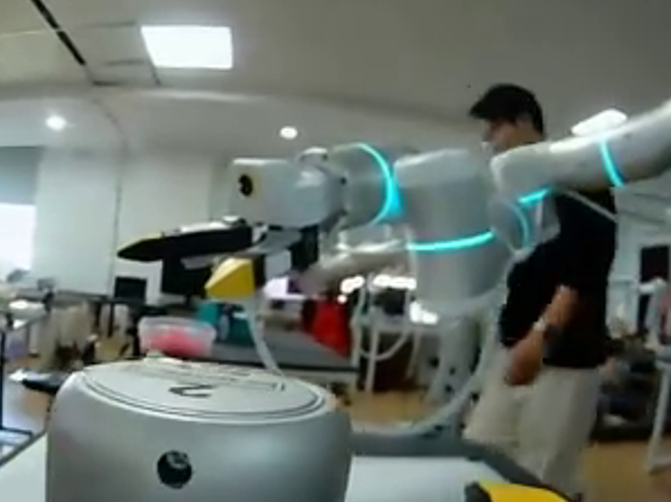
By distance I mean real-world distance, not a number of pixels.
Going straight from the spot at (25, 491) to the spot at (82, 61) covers 3641 mm.
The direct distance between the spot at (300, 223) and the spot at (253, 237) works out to 52 mm.
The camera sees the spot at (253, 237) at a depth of 476 mm.
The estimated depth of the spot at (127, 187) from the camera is 4402 mm.
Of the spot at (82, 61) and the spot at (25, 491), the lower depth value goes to the spot at (25, 491).
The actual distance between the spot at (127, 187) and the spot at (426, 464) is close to 4480 mm.
